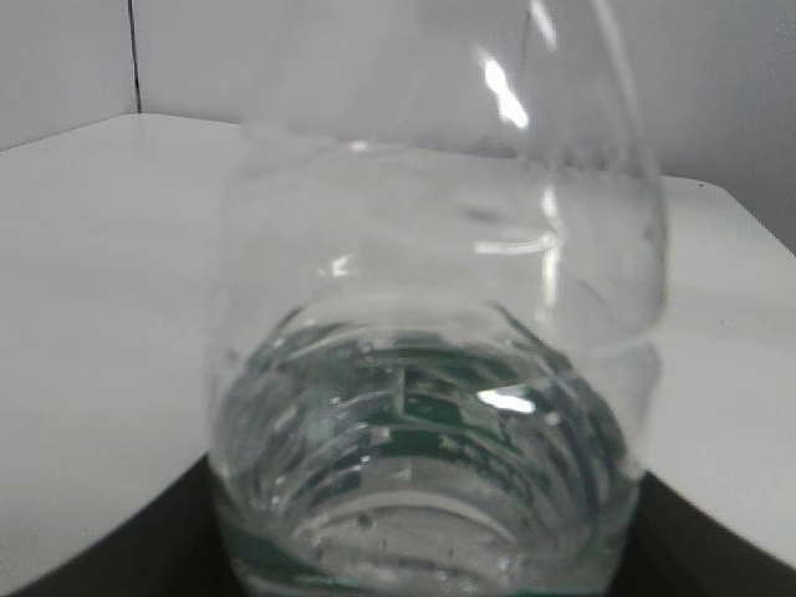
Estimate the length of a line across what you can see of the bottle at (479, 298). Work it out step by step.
Real size ≈ 23.1 cm
Edge pixels: (215, 298), (663, 298)
Apparent size = 663 - 215 = 448 px
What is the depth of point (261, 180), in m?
0.444
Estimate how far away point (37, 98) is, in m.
0.497
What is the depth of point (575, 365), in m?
0.264
